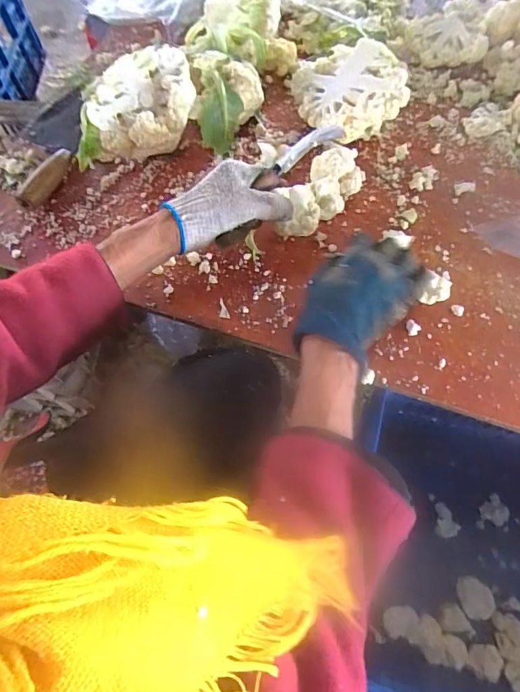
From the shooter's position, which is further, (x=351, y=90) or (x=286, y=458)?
(x=351, y=90)

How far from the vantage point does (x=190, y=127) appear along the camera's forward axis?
0.607 m

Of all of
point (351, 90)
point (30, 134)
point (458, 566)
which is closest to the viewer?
point (351, 90)

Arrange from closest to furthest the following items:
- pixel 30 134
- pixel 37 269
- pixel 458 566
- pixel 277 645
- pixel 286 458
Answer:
1. pixel 277 645
2. pixel 286 458
3. pixel 37 269
4. pixel 30 134
5. pixel 458 566

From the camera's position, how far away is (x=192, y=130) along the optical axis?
0.607 meters

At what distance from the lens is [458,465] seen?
754mm

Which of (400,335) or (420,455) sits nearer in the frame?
(400,335)

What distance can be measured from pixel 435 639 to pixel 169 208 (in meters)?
0.671

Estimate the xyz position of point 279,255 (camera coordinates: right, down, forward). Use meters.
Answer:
(0.024, -0.108, 0.520)

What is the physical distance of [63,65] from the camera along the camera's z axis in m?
1.255

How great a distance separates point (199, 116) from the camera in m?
0.590

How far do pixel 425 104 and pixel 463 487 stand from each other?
0.636 m

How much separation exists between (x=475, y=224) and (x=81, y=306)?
46.1 centimetres

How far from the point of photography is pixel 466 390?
17.52 inches

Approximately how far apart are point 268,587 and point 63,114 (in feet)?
2.256

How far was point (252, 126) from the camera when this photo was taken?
0.613 m

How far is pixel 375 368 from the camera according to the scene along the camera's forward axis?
45.2 centimetres

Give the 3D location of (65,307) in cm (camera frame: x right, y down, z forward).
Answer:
(-18.0, -3.5, 40.1)

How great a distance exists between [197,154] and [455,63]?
411 millimetres

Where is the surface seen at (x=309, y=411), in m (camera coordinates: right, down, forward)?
(0.041, 0.055, 0.362)

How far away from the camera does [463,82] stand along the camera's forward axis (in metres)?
0.638

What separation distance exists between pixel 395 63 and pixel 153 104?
296 millimetres

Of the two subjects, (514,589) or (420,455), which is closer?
(514,589)
